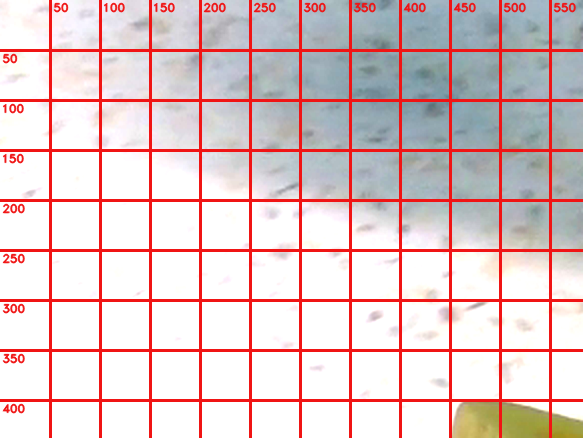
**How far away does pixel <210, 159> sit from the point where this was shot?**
0.138 m

